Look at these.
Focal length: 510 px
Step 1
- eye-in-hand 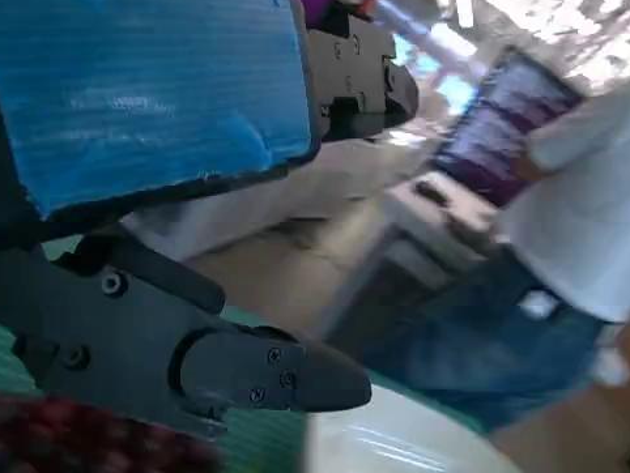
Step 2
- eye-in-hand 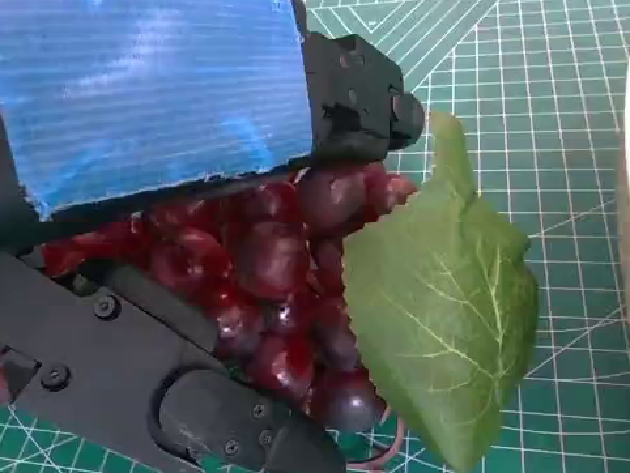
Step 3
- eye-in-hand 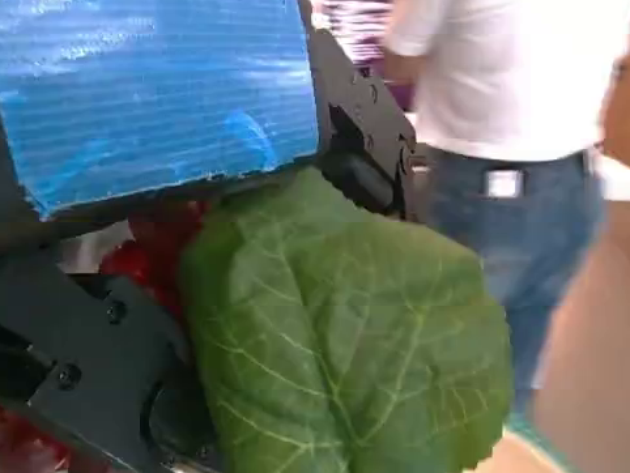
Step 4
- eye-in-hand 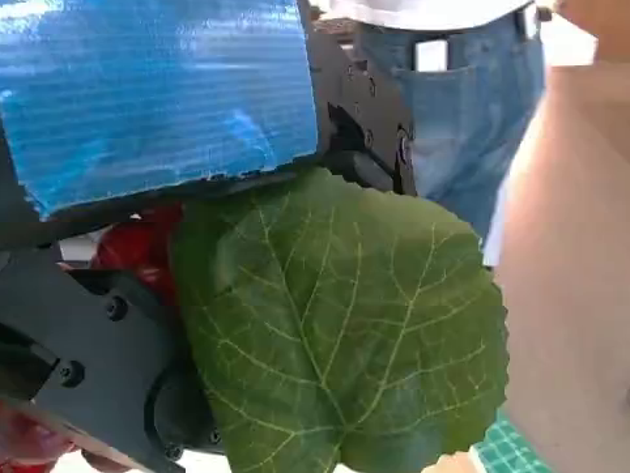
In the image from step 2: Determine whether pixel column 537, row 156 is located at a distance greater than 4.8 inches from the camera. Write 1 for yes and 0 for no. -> 1
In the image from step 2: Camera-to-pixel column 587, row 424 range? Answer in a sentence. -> The image puts pixel column 587, row 424 at a depth of 5.2 inches.
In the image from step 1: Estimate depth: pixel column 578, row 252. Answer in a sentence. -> Pixel column 578, row 252 has a depth from the camera of 35.9 inches.
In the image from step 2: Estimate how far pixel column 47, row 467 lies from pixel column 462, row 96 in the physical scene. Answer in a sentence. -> A string stretched from pixel column 462, row 96 to pixel column 47, row 467 would measure 8.1 inches.
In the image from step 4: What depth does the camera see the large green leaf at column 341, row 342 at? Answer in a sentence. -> Seen from the camera, the large green leaf at column 341, row 342 lies at a depth of 3.3 inches.
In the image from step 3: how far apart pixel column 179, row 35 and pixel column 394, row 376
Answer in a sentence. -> The distance from pixel column 179, row 35 to pixel column 394, row 376 is 2.3 inches.
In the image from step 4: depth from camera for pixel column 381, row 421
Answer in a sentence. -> In camera coordinates, pixel column 381, row 421 has a depth of 3.2 inches.
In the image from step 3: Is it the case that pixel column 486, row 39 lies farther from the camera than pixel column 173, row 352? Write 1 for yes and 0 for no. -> 1
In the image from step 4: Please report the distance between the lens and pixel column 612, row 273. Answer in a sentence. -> Pixel column 612, row 273 sits 65.9 inches from the camera.
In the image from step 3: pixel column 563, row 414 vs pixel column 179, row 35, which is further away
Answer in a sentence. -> Comparing how far pixel column 563, row 414 and pixel column 179, row 35 are from the camera, the farther is pixel column 563, row 414.
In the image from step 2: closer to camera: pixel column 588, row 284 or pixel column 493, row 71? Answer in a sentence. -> Pixel column 588, row 284 and pixel column 493, row 71 differ in depth, and the closer of them is pixel column 588, row 284.
